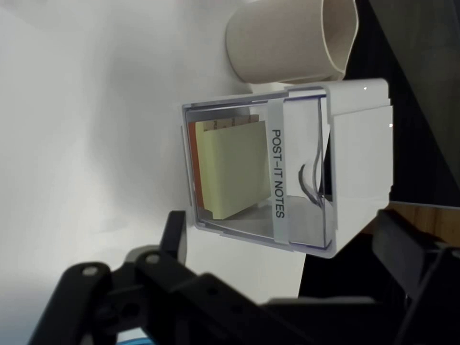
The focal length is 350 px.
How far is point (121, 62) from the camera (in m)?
0.261
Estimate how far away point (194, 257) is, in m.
0.333
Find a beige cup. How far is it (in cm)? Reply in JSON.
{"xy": [289, 35], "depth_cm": 29.5}
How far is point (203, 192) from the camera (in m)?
0.308
